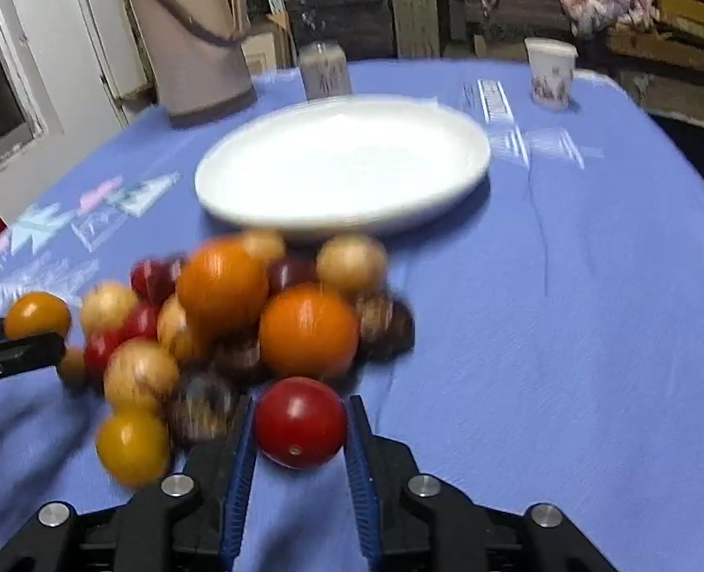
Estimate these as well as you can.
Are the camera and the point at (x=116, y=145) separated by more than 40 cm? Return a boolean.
true

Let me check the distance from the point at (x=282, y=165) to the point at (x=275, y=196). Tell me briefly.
Somewhere around 6.6 cm.

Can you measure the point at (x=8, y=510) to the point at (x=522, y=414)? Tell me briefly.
I get 28.7 cm.

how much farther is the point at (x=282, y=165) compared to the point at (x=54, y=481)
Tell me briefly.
Roughly 23.2 cm.

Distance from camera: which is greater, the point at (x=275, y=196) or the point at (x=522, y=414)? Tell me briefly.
It's the point at (x=275, y=196).

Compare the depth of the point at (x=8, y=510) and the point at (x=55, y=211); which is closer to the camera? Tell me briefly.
The point at (x=8, y=510) is in front.

